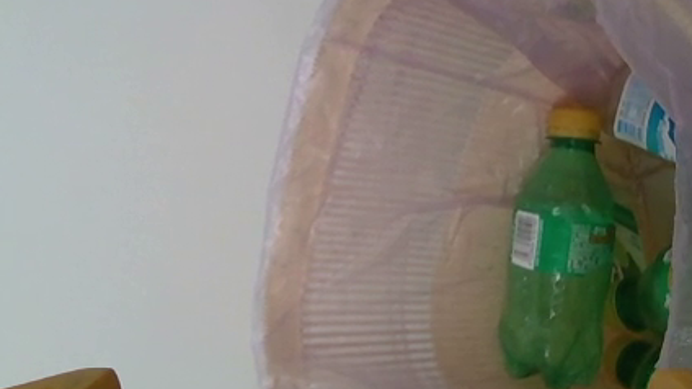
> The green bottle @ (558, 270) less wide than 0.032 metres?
no
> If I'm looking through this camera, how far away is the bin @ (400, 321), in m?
~0.380 metres
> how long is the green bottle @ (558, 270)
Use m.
~0.161 metres
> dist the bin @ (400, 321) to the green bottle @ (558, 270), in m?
~0.096 metres
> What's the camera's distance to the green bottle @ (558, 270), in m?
~0.359 metres
